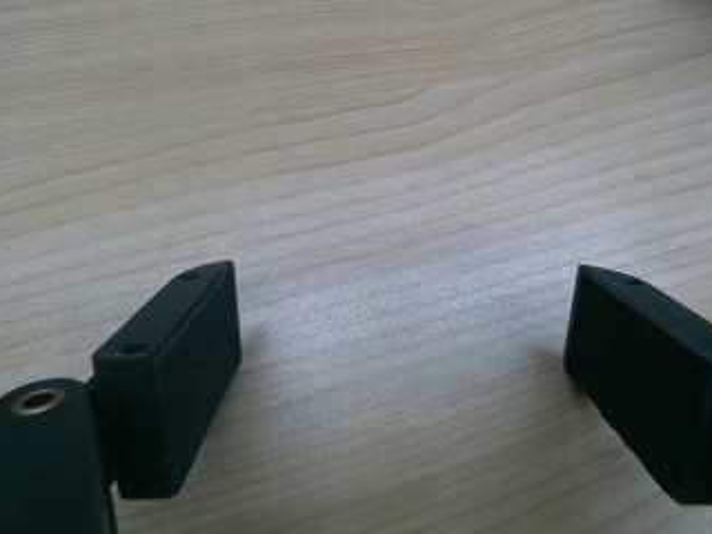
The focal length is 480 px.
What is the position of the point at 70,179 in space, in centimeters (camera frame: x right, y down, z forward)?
(-7.9, -2.4, 13.4)

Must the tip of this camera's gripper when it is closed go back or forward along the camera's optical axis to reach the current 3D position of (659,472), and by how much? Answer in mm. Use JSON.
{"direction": "back", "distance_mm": 44}

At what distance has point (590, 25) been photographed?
0.17 metres

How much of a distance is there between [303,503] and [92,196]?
97 millimetres

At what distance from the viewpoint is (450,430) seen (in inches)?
4.10

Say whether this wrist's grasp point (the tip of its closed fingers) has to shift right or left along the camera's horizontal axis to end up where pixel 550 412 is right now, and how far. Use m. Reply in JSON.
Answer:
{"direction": "right", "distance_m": 0.033}

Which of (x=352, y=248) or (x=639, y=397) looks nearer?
(x=639, y=397)

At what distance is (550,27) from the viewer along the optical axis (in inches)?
6.53

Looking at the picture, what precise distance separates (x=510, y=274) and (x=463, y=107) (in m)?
0.06

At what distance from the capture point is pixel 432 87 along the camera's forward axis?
0.15m

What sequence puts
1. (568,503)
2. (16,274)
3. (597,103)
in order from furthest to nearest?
(597,103), (16,274), (568,503)

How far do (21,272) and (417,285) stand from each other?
0.325 ft

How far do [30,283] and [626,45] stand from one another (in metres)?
0.20

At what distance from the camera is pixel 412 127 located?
144mm

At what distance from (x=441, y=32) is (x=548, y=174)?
0.215ft

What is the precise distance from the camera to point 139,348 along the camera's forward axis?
2.54 inches

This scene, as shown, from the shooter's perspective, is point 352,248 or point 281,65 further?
point 281,65

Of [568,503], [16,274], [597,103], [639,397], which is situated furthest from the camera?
[597,103]

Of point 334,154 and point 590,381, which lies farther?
point 334,154

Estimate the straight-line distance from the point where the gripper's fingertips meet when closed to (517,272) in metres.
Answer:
0.03

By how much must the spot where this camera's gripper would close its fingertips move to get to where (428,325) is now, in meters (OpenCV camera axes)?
(0.007, 0.007, 0.002)

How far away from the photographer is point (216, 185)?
13.3 cm

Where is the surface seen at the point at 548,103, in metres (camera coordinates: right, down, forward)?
(0.060, -0.051, 0.149)

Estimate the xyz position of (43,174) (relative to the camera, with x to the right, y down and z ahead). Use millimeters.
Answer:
(-87, -26, 134)

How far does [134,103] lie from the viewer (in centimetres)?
14.7

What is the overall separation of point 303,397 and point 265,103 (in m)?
0.09

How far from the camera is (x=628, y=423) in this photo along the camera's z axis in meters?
0.07
